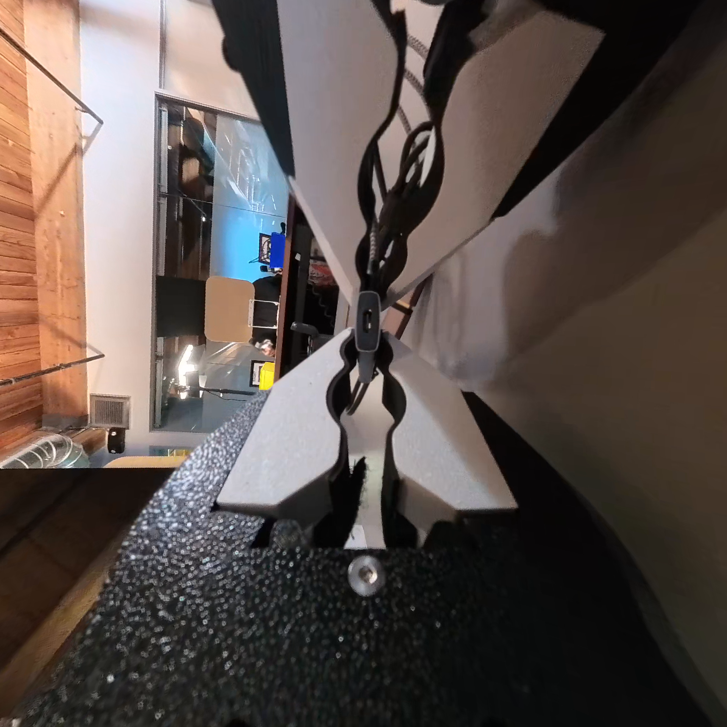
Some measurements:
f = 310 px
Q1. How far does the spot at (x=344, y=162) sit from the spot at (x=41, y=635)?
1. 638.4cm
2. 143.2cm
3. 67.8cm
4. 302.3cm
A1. 3

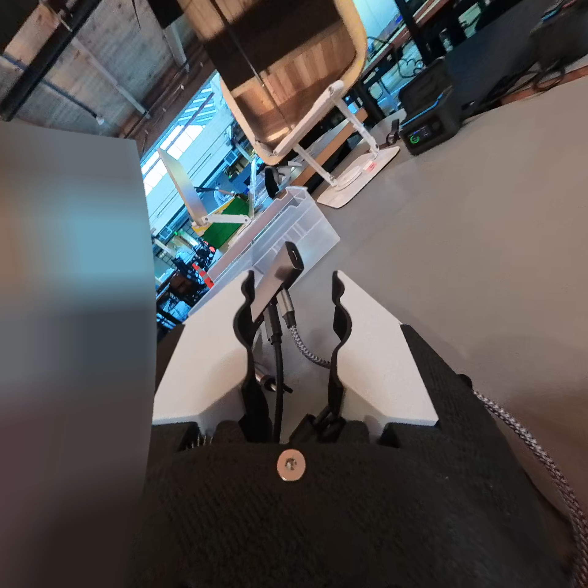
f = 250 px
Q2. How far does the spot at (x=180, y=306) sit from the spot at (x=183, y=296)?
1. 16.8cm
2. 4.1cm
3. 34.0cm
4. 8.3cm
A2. 3

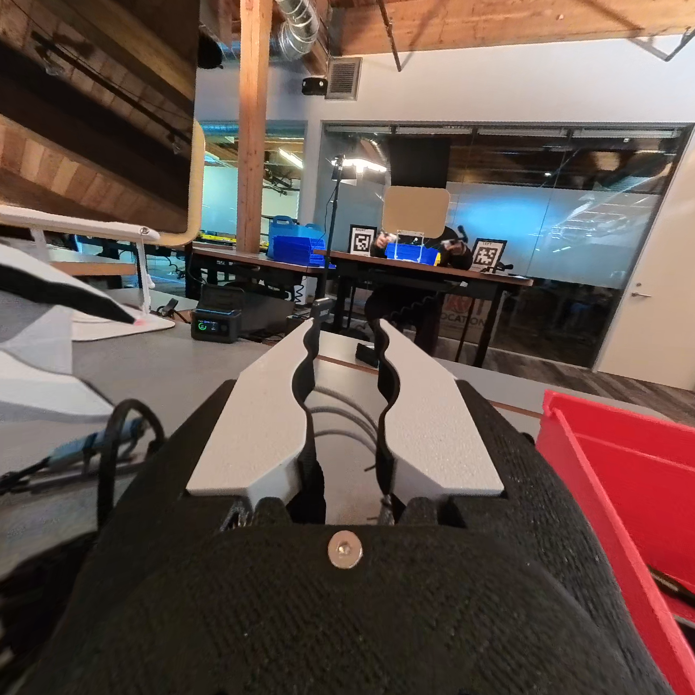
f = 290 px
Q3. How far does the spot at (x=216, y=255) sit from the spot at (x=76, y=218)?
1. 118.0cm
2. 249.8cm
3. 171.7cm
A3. 3

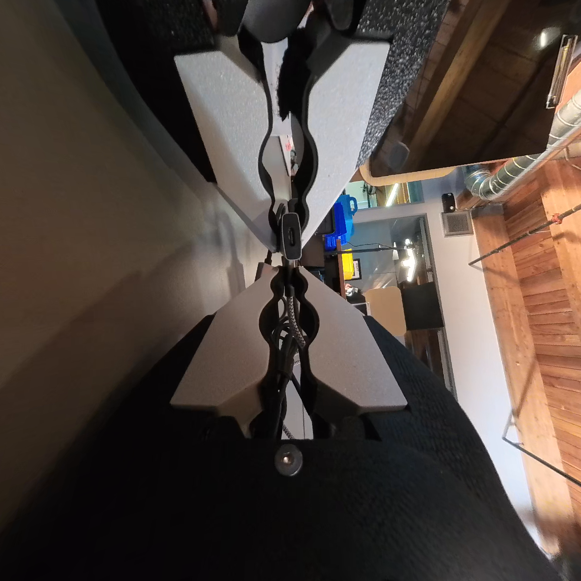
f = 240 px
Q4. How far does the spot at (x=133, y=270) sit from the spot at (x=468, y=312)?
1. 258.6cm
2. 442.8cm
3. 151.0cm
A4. 2

